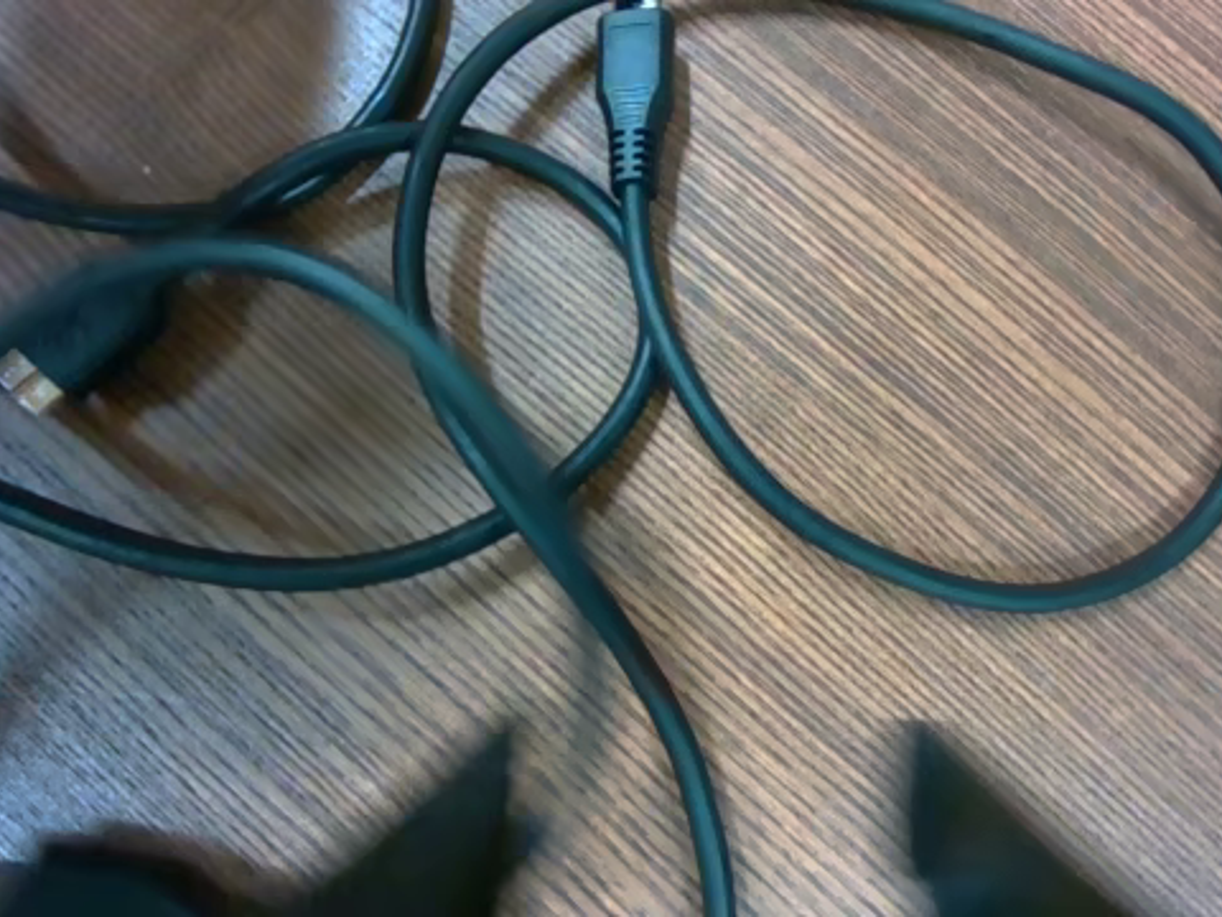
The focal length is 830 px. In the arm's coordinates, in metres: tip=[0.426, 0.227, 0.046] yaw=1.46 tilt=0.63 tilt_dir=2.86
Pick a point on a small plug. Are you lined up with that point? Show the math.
Small plug: pixel (87, 347)
Going straight down, the gripper lands at: (685, 709)
Offset right in the image ≈ -0.104 m
Offset up in the image ≈ 0.060 m
Image right, in the arm's axes = (cos(yaw), sin(yaw)) = (cos(1.46), sin(1.46)) = (0.111, 0.994)
Image up, in the arm's axes = (-sin(yaw), cos(yaw)) = (-0.994, 0.111)
Move = offset right × image right + offset up × image up = -0.104 × (0.111, 0.994) + 0.060 × (-0.994, 0.111) = (-0.071, -0.097) m
Goal = tip + move = (0.426, 0.227) + (-0.071, -0.097) = (0.355, 0.130) m
Distance to move = √((-0.071)² + (-0.097)²) = 0.120 m
Lined up (within 0.02 m)? 0.120 ≥ 0.02, so no
